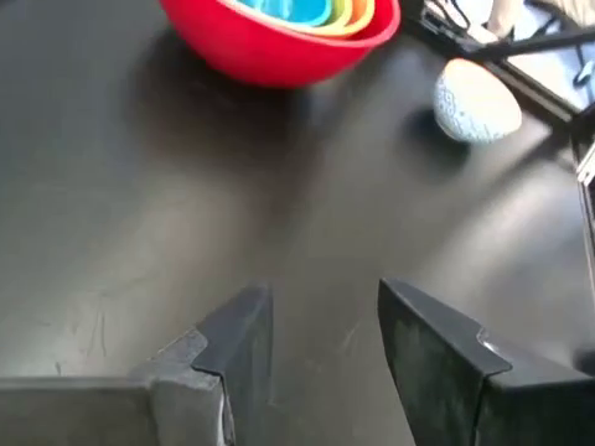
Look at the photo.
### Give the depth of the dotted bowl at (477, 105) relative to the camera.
493 millimeters

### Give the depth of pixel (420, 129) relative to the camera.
536 millimeters

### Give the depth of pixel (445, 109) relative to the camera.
507 millimeters

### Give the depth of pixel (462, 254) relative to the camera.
446 millimeters

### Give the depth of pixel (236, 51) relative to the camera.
336 millimeters

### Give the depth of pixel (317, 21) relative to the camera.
401 millimeters

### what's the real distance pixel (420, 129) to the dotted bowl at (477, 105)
73 millimeters

